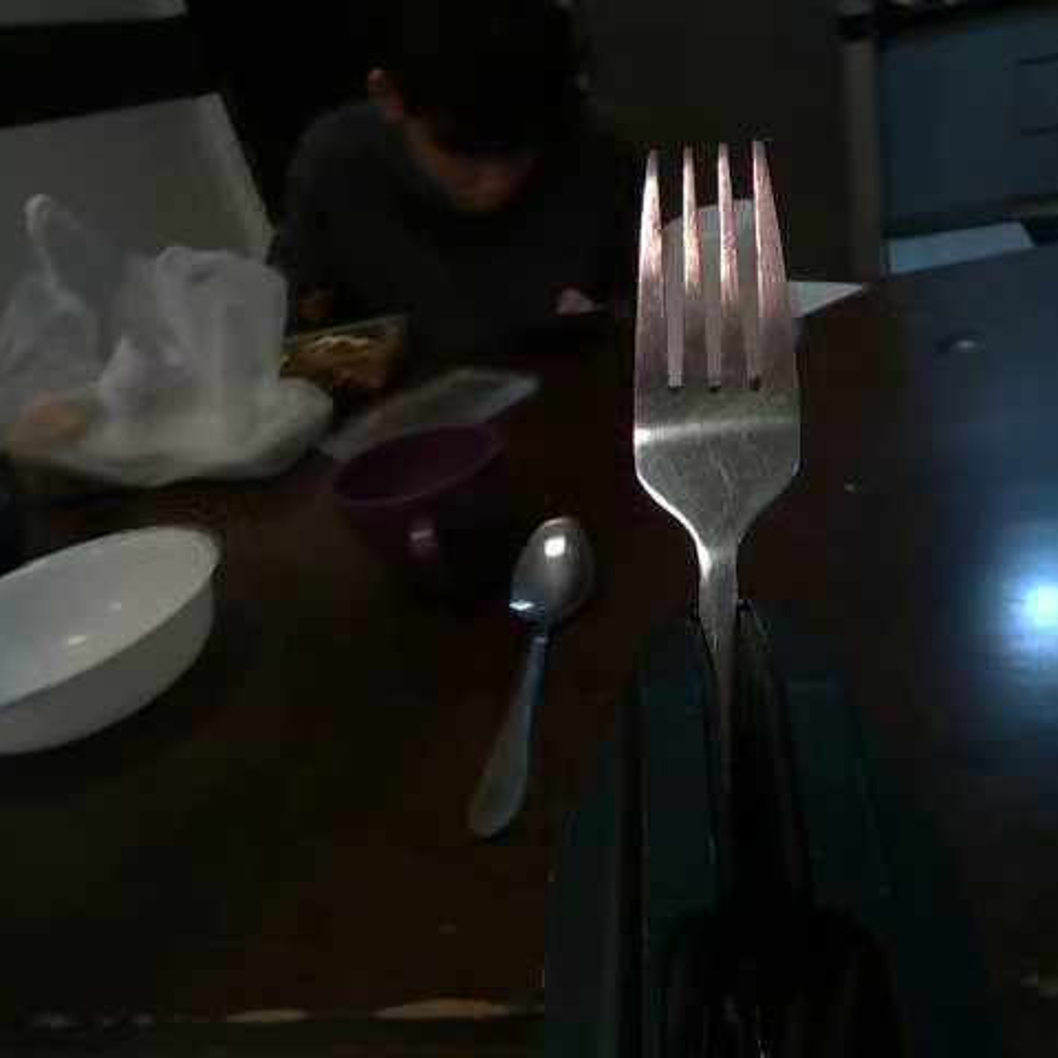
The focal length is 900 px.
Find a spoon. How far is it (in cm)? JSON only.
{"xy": [554, 574], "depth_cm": 43.1}
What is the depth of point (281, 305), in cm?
70.8
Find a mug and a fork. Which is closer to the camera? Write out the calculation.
Mug: at (411, 516), depth ≈ 43.5 cm
Fork: at (715, 362), depth ≈ 12.6 cm
Comparison: 12.6 < 43.5
Closer: fork
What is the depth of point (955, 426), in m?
0.527
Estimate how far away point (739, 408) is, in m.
0.122
